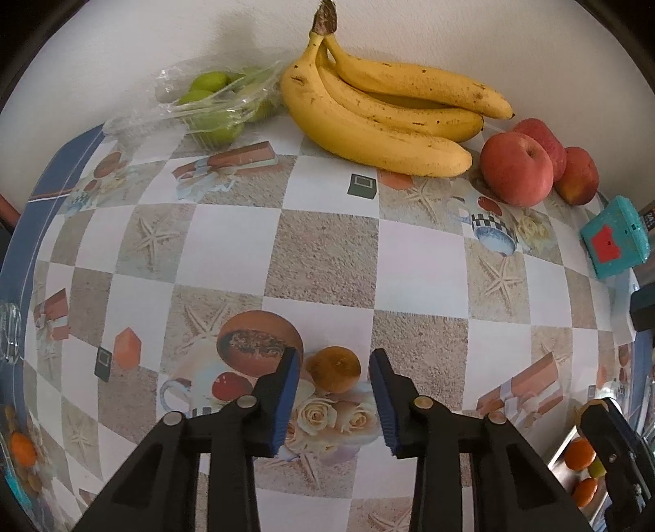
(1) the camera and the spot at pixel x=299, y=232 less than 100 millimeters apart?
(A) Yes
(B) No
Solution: B
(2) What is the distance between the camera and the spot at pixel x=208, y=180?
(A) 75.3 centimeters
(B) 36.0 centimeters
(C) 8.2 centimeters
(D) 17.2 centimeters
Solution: D
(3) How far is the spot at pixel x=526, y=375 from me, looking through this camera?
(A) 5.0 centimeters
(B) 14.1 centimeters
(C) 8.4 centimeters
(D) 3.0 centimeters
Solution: B
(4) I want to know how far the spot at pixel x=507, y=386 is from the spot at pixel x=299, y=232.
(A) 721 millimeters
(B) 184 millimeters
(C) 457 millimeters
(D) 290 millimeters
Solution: B
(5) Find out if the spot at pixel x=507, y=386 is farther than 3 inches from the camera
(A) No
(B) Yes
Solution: B
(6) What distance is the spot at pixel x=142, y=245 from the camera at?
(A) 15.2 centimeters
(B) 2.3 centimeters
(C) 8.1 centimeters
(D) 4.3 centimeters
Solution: A
